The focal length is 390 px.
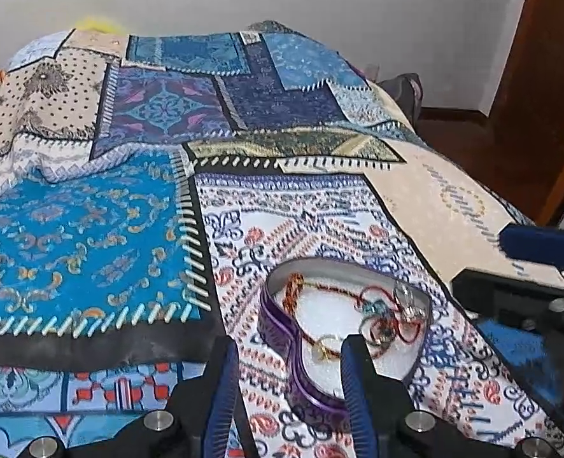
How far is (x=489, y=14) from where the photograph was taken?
165.9 centimetres

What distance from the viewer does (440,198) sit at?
1.286 feet

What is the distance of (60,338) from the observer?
20.0cm

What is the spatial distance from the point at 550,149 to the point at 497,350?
1871 mm

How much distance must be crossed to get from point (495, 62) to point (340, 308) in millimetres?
2299

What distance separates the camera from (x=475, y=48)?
5.898ft

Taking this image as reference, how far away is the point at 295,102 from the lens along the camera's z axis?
686 millimetres

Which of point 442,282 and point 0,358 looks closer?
point 0,358

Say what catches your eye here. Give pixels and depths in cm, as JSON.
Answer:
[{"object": "purple heart-shaped tin", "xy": [290, 352], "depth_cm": 19.7}, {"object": "patchwork bedspread", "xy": [86, 233], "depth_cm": 28.3}]

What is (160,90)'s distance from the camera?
1.986 feet

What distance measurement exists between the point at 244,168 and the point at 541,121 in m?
1.924

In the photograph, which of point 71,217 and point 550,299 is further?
point 71,217

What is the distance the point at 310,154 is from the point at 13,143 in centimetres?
39.5

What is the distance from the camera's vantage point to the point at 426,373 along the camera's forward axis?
212 mm

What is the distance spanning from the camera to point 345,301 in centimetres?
23.1

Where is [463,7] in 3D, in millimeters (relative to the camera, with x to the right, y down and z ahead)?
(910, -1140, 1604)

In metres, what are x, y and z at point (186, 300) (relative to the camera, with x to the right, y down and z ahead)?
(-0.061, 0.045, 0.243)

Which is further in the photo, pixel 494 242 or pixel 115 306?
pixel 494 242
